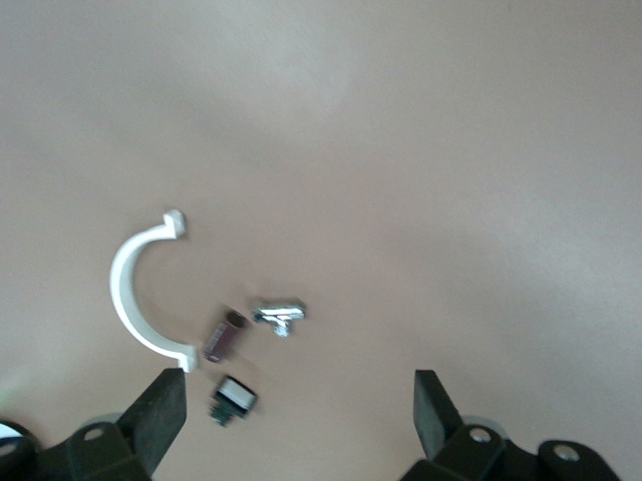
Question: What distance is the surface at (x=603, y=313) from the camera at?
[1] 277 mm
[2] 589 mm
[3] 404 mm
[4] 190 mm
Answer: 3

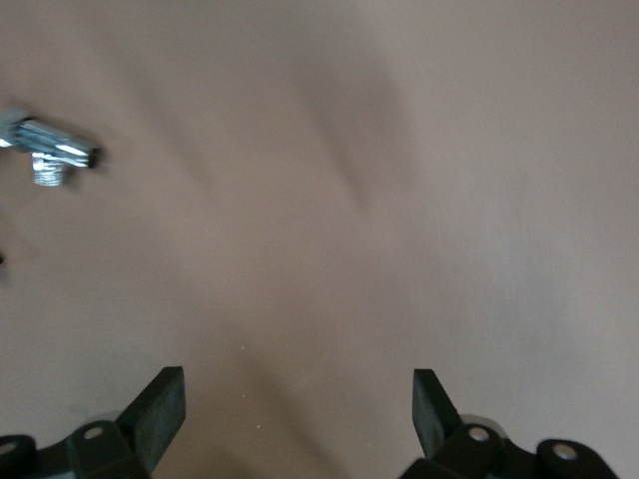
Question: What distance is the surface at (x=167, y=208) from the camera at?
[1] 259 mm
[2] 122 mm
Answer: 1

